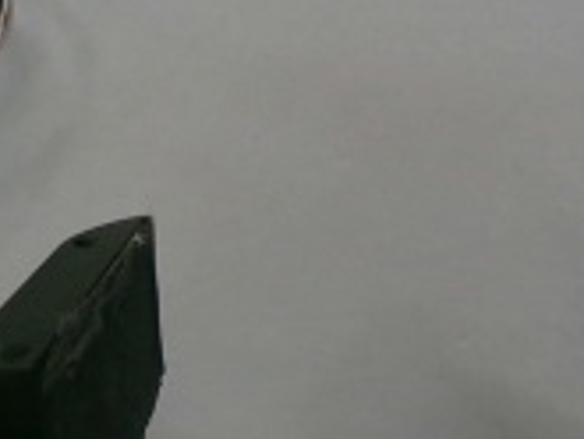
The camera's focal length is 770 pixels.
Point column 486, row 256 — depth (centimetres)? No need to be exact. Number only.
Answer: 14
distance from camera to point column 514, row 154 (centimetres)? No need to be exact. Number only.
Answer: 16
Give the 3D distance separating point column 242, row 47 and point column 514, row 154. Use centimetres. No need to be exact. Number only.
Answer: 7
What's the camera depth reading for point column 245, row 168 (centimetres)? No need to be exact. Number only.
Answer: 16
Depth to point column 408, row 54, please. Use centimetres. No need to be exact. Number only.
Answer: 17
What is the distance between the camera and point column 242, row 47 (centimetres)? No need to be exact. Number only.
Answer: 18
For this image, determine the depth of point column 15, row 228. Use centimetres. No need to be exact. Number only.
Answer: 15
What's the camera's distance to point column 391, row 171 (centimetres)? No need to be exact. Number only.
Answer: 16
